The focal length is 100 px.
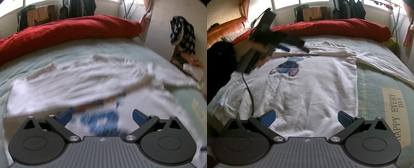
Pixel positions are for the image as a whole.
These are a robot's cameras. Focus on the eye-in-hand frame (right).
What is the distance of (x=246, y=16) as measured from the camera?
116.0 centimetres

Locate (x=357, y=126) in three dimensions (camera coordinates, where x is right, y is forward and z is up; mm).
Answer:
(42, 68, -31)

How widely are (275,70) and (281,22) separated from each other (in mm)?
2601

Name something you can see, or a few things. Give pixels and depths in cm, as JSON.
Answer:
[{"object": "printed bear graphic", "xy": [287, 68], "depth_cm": 29.8}]

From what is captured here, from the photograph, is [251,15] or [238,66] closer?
[238,66]

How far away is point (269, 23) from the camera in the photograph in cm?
20.0

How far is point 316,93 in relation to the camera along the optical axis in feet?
0.69

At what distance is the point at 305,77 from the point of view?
0.26 meters

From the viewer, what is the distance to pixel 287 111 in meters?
0.18

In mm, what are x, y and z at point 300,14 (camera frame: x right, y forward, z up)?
(-133, 1471, 1472)

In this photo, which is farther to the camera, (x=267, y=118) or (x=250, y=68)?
(x=250, y=68)

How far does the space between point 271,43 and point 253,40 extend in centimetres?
4.9

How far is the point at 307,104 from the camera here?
19.1 centimetres

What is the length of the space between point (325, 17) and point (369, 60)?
5.567 ft

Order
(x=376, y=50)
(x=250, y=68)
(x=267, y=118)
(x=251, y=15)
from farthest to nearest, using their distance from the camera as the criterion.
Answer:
(x=251, y=15) → (x=376, y=50) → (x=250, y=68) → (x=267, y=118)

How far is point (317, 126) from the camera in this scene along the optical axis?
0.15 meters

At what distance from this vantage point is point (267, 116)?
0.349ft

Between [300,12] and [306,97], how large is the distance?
6.452ft
